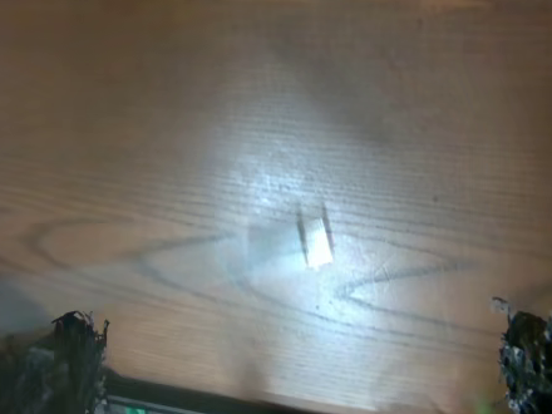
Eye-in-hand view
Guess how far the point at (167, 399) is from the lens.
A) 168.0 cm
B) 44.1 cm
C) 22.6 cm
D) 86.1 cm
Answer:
B) 44.1 cm
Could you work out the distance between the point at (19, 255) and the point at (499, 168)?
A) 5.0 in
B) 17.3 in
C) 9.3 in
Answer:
B) 17.3 in
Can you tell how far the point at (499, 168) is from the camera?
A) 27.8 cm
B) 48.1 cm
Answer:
A) 27.8 cm
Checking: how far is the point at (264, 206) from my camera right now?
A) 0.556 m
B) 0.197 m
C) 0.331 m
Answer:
C) 0.331 m
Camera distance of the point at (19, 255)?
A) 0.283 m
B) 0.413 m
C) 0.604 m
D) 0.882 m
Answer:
B) 0.413 m
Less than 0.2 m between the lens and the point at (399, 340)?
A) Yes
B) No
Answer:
B) No
